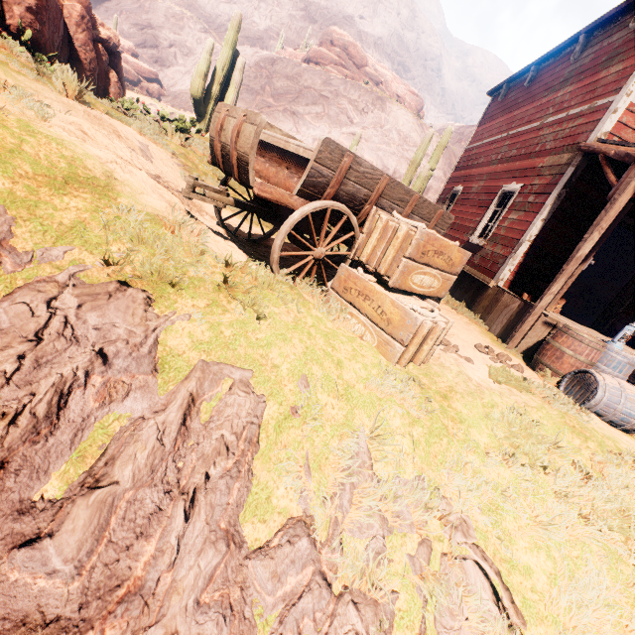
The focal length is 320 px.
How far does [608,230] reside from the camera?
5.63 meters

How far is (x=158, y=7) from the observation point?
4900 centimetres

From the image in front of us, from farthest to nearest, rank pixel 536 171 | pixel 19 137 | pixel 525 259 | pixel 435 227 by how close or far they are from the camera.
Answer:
1. pixel 536 171
2. pixel 525 259
3. pixel 435 227
4. pixel 19 137

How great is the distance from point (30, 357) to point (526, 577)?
9.77ft

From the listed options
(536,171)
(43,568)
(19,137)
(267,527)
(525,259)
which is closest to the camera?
(43,568)

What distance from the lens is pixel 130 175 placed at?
9.73ft

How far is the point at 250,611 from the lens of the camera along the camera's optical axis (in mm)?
1410

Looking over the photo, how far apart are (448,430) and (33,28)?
32.9 feet

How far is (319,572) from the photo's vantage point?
159 centimetres

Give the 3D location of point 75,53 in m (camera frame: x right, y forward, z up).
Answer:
(-5.67, 7.45, 6.21)

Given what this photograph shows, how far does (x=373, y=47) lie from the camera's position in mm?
64375

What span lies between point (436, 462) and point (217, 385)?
5.23 ft

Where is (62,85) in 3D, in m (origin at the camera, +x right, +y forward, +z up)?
(-3.14, 3.91, 2.85)

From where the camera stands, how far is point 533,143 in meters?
8.34

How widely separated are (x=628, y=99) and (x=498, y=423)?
724cm

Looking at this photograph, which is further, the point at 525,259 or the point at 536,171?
the point at 536,171

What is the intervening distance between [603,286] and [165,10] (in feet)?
224

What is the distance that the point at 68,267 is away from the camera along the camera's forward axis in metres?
1.74

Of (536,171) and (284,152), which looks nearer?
(284,152)

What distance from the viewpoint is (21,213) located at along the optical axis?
5.62 feet

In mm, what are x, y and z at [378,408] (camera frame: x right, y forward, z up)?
(437, 2273, -650)

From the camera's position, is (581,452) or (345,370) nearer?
(345,370)

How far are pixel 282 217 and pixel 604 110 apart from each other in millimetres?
7152
